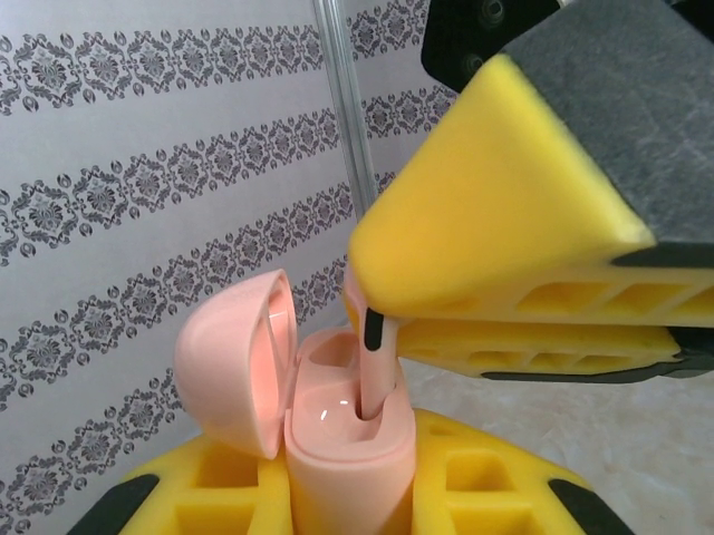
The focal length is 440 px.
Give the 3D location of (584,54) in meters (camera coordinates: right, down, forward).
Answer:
(0.033, -0.030, 0.061)

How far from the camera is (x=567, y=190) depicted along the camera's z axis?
0.172 ft

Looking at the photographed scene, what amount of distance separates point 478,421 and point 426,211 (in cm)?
51.6

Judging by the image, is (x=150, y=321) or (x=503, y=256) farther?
(x=150, y=321)

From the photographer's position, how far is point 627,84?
58 mm

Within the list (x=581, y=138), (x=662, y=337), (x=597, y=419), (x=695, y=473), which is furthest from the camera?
(x=597, y=419)

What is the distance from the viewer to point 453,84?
14.8 cm

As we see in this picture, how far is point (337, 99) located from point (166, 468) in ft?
2.621

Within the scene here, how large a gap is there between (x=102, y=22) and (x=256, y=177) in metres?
0.265

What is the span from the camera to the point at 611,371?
0.097 metres

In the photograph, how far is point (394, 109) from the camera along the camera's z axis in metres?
0.756

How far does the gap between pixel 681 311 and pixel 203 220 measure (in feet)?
1.970

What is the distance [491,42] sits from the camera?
0.435 feet

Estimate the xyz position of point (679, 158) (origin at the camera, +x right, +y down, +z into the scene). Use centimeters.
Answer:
(4.0, -1.4, 5.3)

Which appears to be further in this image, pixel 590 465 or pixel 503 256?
pixel 590 465

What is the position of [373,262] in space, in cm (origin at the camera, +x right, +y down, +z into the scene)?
(0.4, -0.1, 7.0)

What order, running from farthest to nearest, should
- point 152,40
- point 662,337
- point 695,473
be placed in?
1. point 152,40
2. point 695,473
3. point 662,337

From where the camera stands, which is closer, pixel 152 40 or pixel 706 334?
pixel 706 334

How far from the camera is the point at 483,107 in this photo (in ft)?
0.199

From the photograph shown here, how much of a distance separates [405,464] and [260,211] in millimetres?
650

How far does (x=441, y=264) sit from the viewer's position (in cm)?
6.2

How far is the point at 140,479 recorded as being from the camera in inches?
2.44

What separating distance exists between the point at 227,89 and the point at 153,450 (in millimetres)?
501
